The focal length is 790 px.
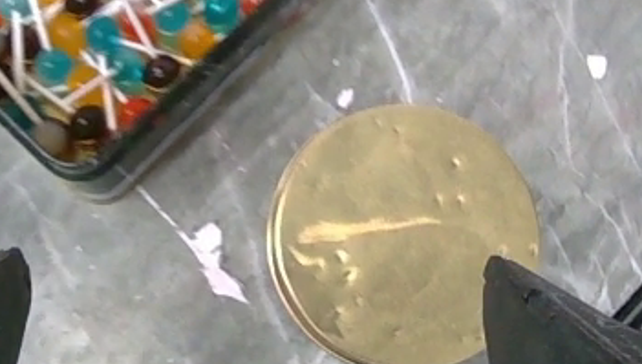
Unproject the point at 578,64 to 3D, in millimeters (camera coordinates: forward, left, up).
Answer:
(332, -107, 49)

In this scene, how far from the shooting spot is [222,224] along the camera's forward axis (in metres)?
0.303

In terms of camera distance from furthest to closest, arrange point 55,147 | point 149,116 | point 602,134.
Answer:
1. point 602,134
2. point 55,147
3. point 149,116

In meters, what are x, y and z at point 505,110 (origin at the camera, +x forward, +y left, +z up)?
(0.325, -0.075, 0.029)

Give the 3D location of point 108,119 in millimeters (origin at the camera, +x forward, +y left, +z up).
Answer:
(292, 80, 23)

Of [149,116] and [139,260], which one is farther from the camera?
[139,260]

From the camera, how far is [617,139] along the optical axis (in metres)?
0.327

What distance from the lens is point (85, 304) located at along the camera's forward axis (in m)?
0.291

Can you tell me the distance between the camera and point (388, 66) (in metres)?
0.324

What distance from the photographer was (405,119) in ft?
0.819

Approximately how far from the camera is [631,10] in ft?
1.117

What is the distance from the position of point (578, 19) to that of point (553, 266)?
0.347ft

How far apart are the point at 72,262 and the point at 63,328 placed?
2.5cm

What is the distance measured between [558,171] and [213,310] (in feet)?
0.485

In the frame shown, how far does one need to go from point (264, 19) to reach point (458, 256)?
4.15 inches

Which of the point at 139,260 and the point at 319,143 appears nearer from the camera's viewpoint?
the point at 319,143

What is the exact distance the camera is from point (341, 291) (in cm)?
23.6

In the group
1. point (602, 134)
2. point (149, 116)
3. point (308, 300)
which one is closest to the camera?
point (308, 300)

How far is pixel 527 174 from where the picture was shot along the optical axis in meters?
0.320

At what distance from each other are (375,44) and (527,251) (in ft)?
0.388

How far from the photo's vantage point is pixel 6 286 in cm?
13.5

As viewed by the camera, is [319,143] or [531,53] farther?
[531,53]

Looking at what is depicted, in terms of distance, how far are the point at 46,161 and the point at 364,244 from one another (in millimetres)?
105
